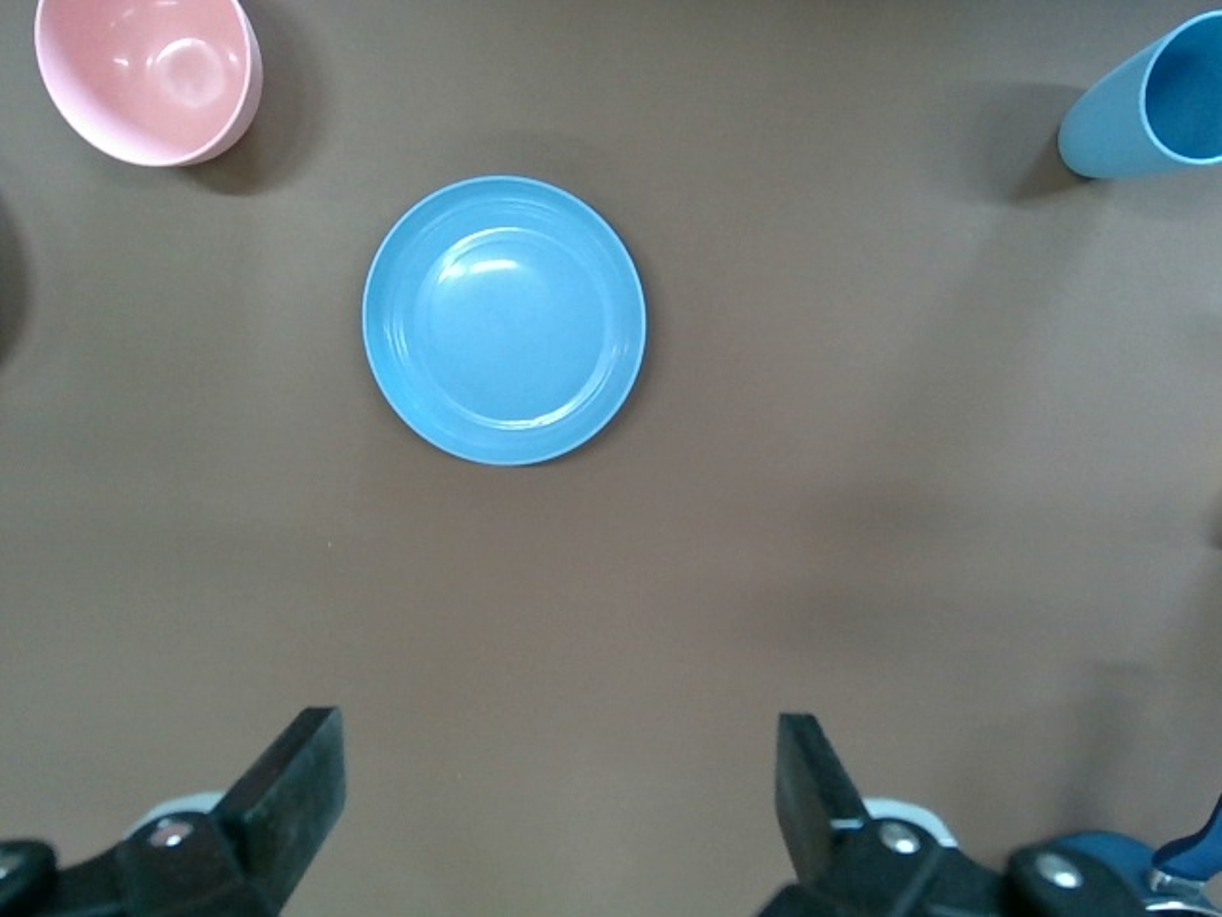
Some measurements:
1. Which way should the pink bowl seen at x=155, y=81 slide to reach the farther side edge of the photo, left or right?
Right.
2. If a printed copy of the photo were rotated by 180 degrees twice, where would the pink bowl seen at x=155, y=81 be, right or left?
Left.
